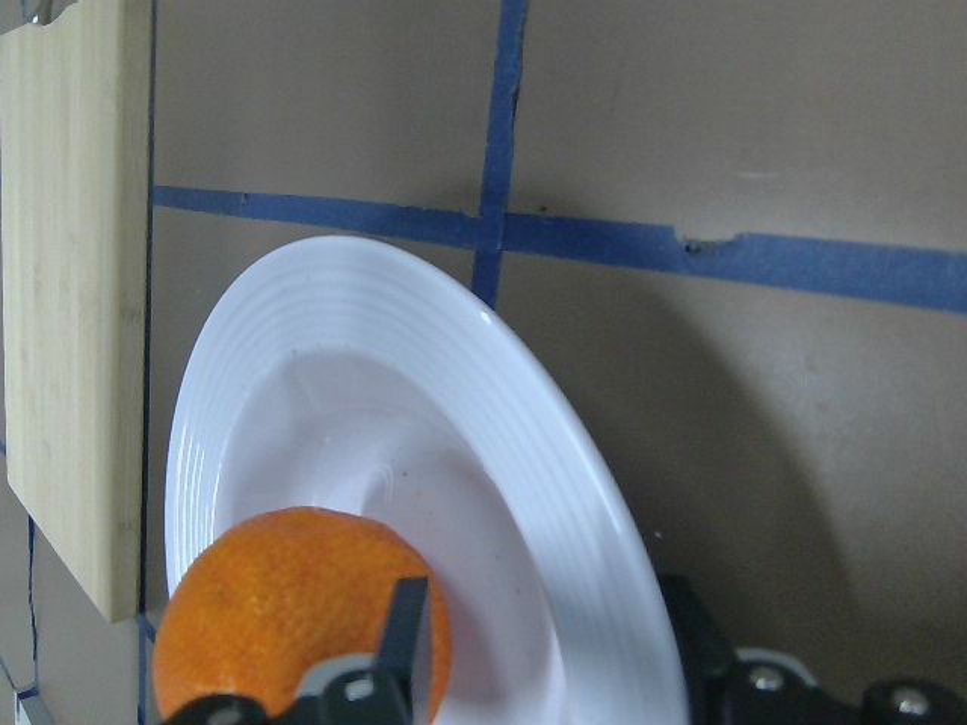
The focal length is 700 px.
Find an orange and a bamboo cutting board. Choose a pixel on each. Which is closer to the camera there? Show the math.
Orange: pixel (290, 589), depth ≈ 16.0 cm
Bamboo cutting board: pixel (76, 76), depth ≈ 37.0 cm
Comparison: 16.0 < 37.0
Closer to the camera: orange
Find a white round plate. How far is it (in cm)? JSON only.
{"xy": [354, 384], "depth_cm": 19.7}
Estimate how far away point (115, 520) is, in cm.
38.0
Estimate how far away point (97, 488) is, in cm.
38.9
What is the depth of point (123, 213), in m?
0.346
